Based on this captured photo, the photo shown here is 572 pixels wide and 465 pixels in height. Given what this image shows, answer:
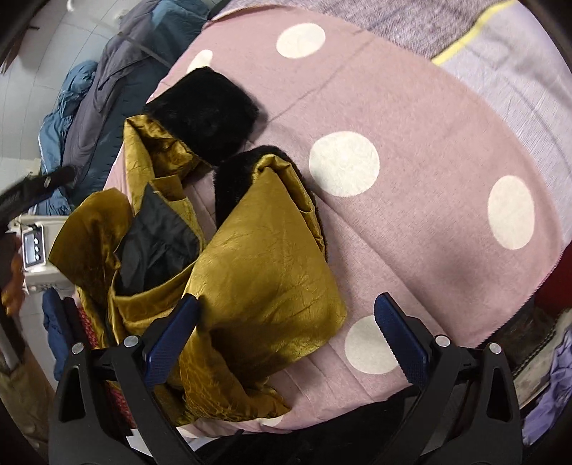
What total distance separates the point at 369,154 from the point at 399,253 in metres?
0.08

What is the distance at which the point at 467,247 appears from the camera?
4.94 inches

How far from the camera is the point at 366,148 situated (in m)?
0.16

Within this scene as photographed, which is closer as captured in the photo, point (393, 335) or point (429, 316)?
point (393, 335)

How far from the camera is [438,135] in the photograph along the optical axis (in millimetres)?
128

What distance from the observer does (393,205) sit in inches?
5.98

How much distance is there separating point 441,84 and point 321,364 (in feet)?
0.96

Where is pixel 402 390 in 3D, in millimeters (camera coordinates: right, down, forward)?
(120, 158, 157)

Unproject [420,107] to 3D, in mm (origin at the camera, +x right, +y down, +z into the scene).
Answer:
(111, -103, 132)

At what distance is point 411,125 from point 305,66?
0.12 metres

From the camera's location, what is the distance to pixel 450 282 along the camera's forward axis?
13.5 centimetres

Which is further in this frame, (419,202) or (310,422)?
(310,422)

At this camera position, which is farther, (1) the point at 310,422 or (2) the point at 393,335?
(1) the point at 310,422

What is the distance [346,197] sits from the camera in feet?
0.57

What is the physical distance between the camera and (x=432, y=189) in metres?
0.14

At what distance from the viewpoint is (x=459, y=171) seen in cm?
12.4

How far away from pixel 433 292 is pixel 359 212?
9.1 centimetres

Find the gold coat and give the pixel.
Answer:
(275, 271)

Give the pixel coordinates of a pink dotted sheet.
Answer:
[429,125]
